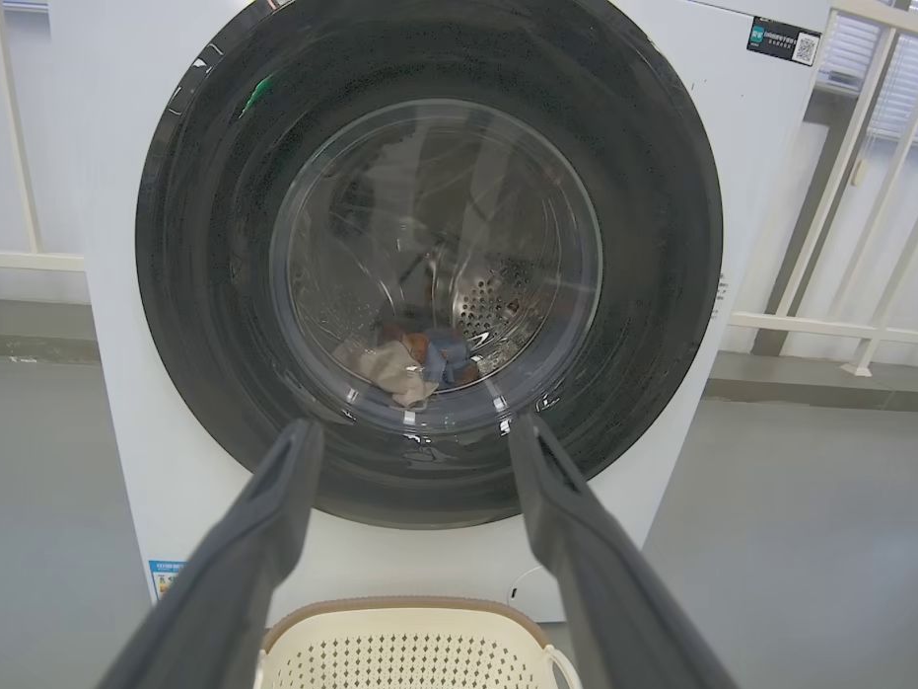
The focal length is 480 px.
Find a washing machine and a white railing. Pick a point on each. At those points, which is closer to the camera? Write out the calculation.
Washing machine: at (424, 193), depth ≈ 41.5 cm
White railing: at (884, 329), depth ≈ 114.0 cm
Compare the depths: 41.5 < 114.0
Answer: washing machine
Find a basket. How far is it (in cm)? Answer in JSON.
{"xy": [380, 652], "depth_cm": 48.8}
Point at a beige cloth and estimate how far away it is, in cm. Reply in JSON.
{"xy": [388, 371], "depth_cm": 49.0}
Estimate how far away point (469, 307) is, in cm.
47.6
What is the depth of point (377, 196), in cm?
41.1
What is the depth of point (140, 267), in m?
0.34
